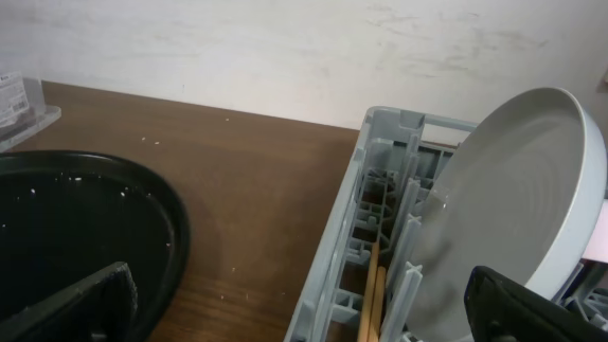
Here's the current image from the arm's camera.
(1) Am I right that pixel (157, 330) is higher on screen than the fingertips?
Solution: No
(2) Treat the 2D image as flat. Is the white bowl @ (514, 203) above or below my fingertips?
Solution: Above
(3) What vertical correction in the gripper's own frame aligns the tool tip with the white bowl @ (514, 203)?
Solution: Down: 5.4 centimeters
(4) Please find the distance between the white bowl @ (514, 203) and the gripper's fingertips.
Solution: About 20.0 centimeters
